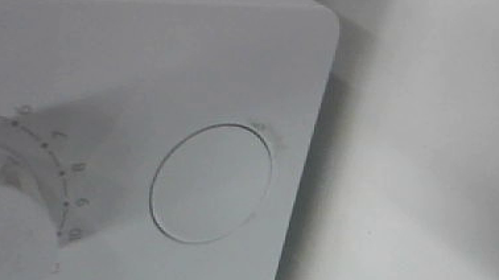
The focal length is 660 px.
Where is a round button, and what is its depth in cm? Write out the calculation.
Pixel: (210, 182)
Edge pixels: (163, 231), (259, 135)
Size in the image = √((259 - 163)² + (231 - 135)²) = 136 px
True size ≈ 3.5 cm
Depth = focal length × true size / size in the image = 660 × 3.5 / 136 = 17.0 cm
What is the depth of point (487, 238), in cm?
15.4
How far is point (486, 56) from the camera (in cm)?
15.0
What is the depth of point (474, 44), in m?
0.153
